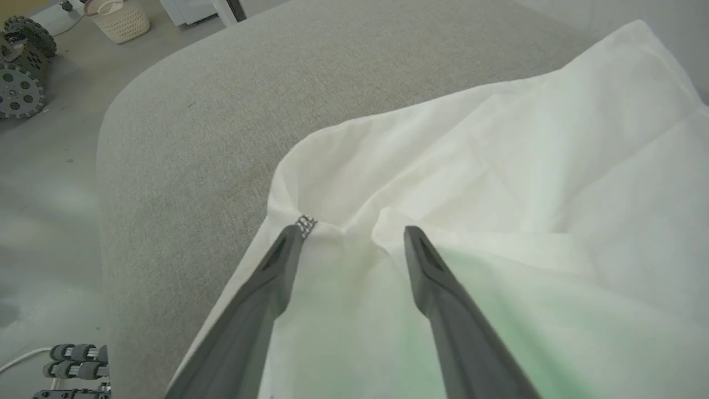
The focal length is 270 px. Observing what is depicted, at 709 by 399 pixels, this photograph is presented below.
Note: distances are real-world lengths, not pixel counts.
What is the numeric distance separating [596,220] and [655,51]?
17.8 cm

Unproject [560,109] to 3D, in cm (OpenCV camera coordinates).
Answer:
(14.5, -7.9, 18.9)

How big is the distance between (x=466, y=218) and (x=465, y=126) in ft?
0.24

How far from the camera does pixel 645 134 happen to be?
176 millimetres

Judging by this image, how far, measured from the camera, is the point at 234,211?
19.0 centimetres

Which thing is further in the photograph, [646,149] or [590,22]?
[590,22]

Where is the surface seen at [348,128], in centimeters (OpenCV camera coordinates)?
(-0.4, -6.8, 20.0)

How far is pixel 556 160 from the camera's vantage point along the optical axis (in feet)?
0.57

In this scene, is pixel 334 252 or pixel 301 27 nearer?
pixel 334 252

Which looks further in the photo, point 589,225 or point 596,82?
point 596,82

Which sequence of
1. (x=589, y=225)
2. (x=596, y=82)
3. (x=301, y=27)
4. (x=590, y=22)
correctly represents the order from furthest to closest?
1. (x=301, y=27)
2. (x=590, y=22)
3. (x=596, y=82)
4. (x=589, y=225)

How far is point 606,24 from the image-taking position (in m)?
0.24

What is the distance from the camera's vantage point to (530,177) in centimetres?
17.6

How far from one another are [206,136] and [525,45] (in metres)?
0.28

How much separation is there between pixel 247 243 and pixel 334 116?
11.9 centimetres

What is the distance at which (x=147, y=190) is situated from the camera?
0.21 meters

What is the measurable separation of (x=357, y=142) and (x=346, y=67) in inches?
4.07

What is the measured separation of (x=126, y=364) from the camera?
0.15 metres

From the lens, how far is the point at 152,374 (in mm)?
146

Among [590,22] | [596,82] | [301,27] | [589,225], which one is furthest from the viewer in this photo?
[301,27]

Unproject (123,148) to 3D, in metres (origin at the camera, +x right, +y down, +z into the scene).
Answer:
(-0.214, -0.067, 0.248)

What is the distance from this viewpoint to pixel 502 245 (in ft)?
0.50

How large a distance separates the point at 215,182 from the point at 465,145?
18.6 cm
